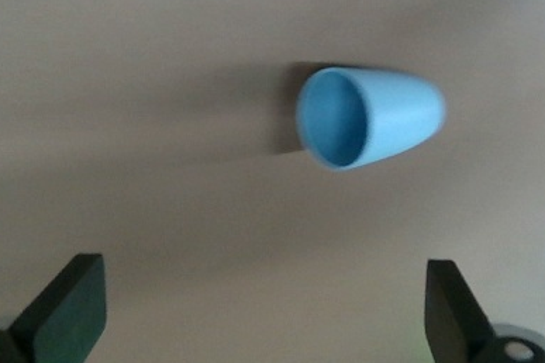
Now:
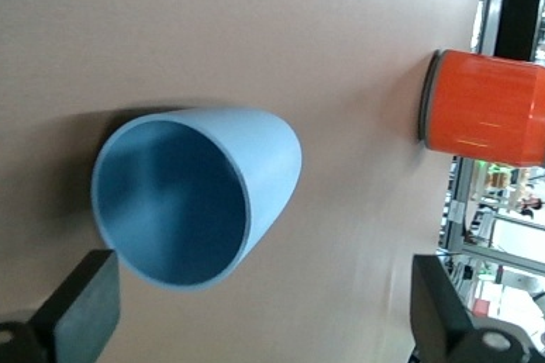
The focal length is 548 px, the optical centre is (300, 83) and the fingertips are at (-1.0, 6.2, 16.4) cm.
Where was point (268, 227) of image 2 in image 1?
[396, 153]
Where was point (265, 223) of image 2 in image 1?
[390, 149]
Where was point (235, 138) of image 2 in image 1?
[379, 89]
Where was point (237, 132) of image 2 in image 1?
[382, 86]
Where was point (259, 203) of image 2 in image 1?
[386, 134]
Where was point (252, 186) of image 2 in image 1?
[381, 122]
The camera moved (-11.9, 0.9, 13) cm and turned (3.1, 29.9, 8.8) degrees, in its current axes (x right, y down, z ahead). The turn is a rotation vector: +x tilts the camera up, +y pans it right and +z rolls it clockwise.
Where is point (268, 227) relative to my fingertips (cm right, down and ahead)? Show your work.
Match in image 1: (396, 153)
Lens distortion: small
With the camera's turn undone = (396, 153) rotated by (-3.1, -29.9, -8.8) degrees = (115, 194)
Shift in x = 115 - 268 = -153 px
Pixels from centre = 115 - 300 = -185 px
Depth = (focal length * move right - pixels from centre * move ahead) / shift = (548 * (-11.9) - (-185) * 13) / (-153) = (-6521.2 - (-2405)) / (-153) = -4116.2 / (-153) = 26.9 cm
Right of the camera = (x - centre x) * depth / focal length = (268 - 300) * 26.9 / 548 = -1.6 cm
Down from the camera = (y - centre y) * depth / focal length = (227 - 83) * 26.9 / 548 = 7.1 cm
Offset = (right, down, depth) - fingertips = (-1.6, 7.1, 26.9) - (-1.0, 6.2, 16.4) = (-0.6, 0.9, 10.5) cm
Between the fingers? no
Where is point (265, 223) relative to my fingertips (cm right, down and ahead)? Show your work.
Match in image 1: (390, 149)
Lens distortion: small
With the camera's turn undone = (390, 149) rotated by (-3.1, -29.9, -8.8) degrees = (108, 192)
Shift in x = 108 - 265 = -157 px
Pixels from centre = 108 - 300 = -192 px
Depth = (focal length * move right - pixels from centre * move ahead) / shift = (548 * (-11.9) - (-192) * 13) / (-157) = (-6521.2 - (-2496)) / (-157) = -4025.2 / (-157) = 25.6 cm
Right of the camera = (x - centre x) * depth / focal length = (265 - 300) * 25.6 / 548 = -1.6 cm
Down from the camera = (y - centre y) * depth / focal length = (223 - 83) * 25.6 / 548 = 6.5 cm
Offset = (right, down, depth) - fingertips = (-1.6, 6.5, 25.6) - (-1.0, 6.2, 16.4) = (-0.6, 0.3, 9.2) cm
Between the fingers? no
